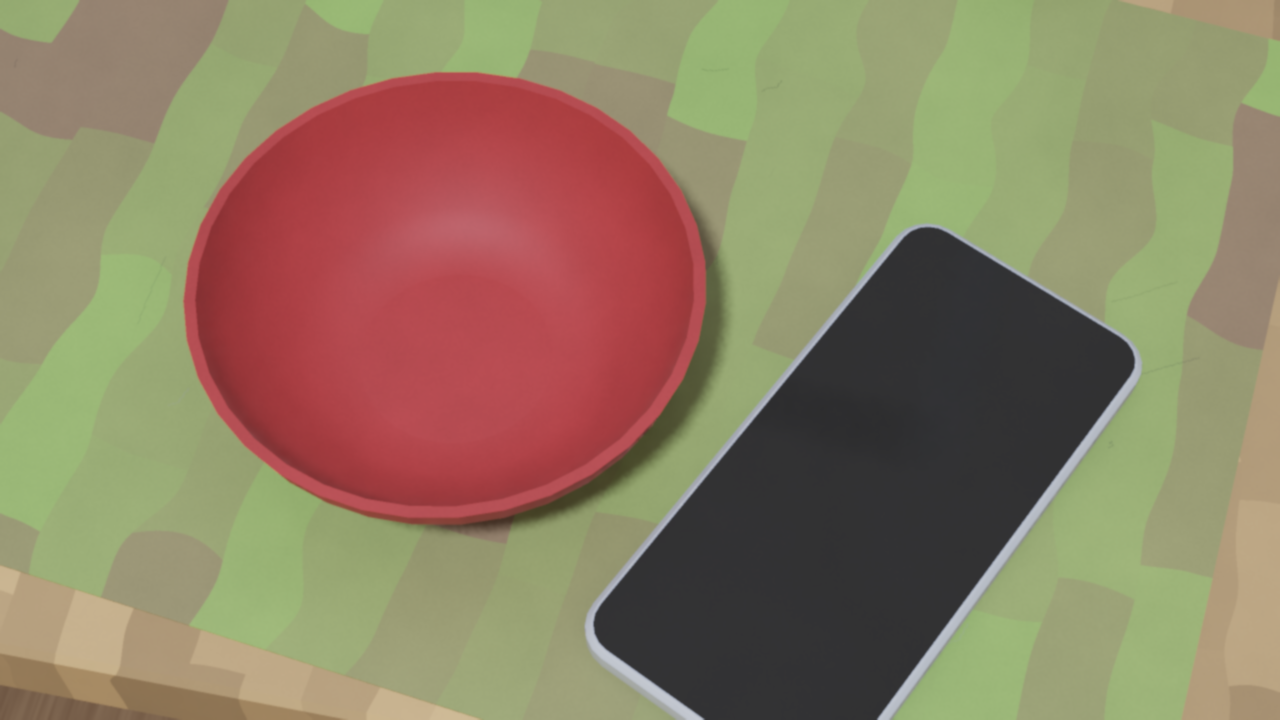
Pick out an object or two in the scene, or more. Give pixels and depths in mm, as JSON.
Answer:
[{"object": "phone", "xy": [867, 494], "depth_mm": 564}]

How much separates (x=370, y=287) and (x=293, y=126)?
50mm

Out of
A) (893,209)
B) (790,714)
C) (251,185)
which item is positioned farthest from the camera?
(893,209)

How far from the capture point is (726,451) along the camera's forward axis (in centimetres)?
57.1

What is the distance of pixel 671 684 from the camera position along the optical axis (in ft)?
1.768

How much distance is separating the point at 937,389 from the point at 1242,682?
107mm

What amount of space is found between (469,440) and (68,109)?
0.534 feet

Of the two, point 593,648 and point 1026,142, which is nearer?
point 593,648

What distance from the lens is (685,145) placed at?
62.8cm

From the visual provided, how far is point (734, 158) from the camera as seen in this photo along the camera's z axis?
626 mm

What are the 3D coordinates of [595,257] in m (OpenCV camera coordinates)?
(-0.012, -0.028, 0.595)

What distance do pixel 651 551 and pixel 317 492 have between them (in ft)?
0.287

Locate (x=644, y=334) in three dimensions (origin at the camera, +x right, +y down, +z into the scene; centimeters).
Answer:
(0.1, -0.7, 57.7)

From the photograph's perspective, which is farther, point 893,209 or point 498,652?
point 893,209

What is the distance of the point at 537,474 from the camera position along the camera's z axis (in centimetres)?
56.3

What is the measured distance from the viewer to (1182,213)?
2.023ft

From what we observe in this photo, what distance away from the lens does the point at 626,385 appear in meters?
0.573

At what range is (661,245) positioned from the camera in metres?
0.577
